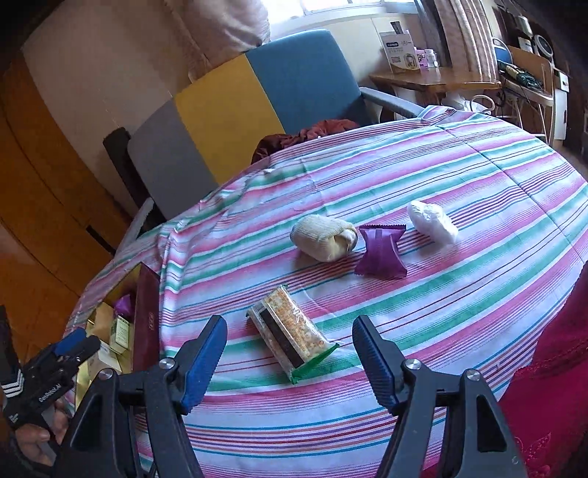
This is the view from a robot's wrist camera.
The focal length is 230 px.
Q: Please compute the straight-line distance between the snack bar packet at pixel (290, 337) and the cream roll at pixel (323, 238). Tell me briefly.
A: Just about 110 mm.
Q: how far the white bag at pixel (433, 222) from the purple wrapper at pixel (381, 250)
Tell me briefly.
A: Close to 68 mm.
Q: What gripper opening do I need for the cream roll? Tell me briefly.
A: About 54 mm, judging by the image.
